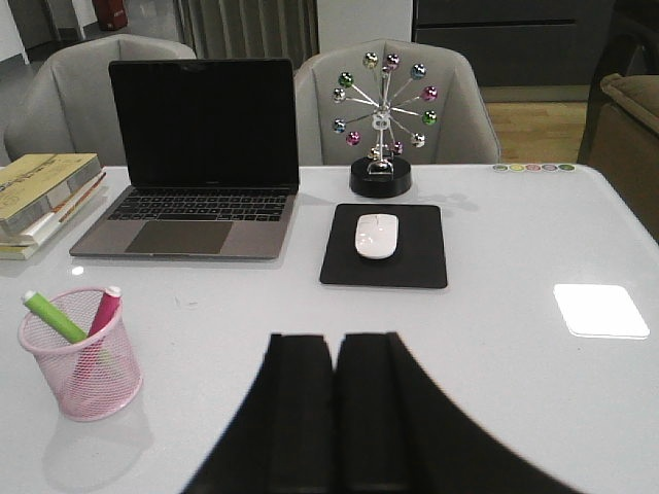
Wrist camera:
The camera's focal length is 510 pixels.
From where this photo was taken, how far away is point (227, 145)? Maybe 84.7 cm.
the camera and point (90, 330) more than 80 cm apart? no
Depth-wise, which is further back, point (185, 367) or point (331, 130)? Probably point (331, 130).
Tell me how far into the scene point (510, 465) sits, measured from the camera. 7.2 cm.
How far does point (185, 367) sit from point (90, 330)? Roughly 10.9 cm.
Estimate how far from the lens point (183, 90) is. Point (183, 90) sits about 81.5 cm away.
